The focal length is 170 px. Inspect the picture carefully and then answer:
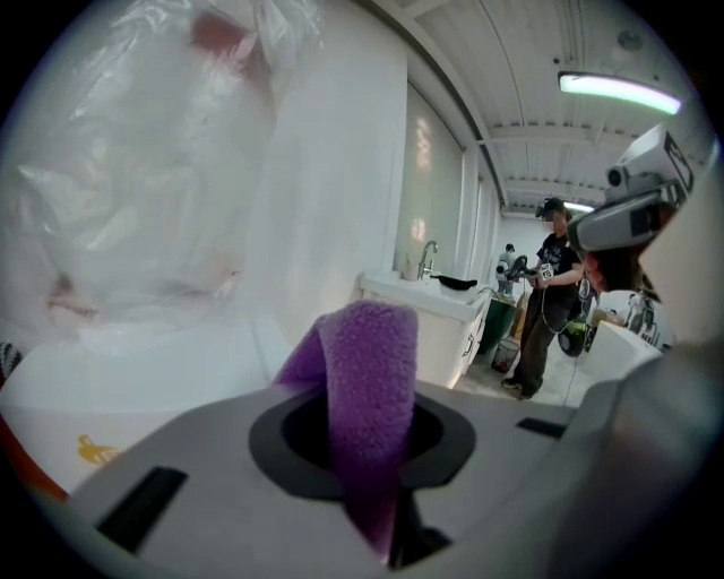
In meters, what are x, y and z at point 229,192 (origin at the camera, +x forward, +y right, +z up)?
(0.389, -0.384, 0.286)

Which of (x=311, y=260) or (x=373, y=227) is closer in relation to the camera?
(x=311, y=260)

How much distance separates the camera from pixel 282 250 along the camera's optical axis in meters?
0.545

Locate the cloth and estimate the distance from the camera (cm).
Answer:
[367,390], 6.2 cm

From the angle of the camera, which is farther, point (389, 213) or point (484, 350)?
point (484, 350)

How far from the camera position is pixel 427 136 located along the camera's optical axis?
3.807ft

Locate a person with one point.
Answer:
[549, 301]

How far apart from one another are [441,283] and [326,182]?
1.068 m

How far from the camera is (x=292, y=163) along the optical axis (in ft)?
1.585

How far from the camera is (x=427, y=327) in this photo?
60.8 centimetres

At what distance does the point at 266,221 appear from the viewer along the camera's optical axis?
0.487 m

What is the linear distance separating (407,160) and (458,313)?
3.859ft

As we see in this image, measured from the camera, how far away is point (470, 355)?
982 millimetres

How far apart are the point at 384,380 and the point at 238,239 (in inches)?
22.50

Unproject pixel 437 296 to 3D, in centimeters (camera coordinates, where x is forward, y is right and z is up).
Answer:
(55.4, 26.4, -2.4)

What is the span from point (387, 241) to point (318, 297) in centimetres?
47.5

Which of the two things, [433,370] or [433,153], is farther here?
[433,153]

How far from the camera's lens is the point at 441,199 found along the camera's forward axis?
149.1 cm

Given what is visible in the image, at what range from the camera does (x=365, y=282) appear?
0.778 m
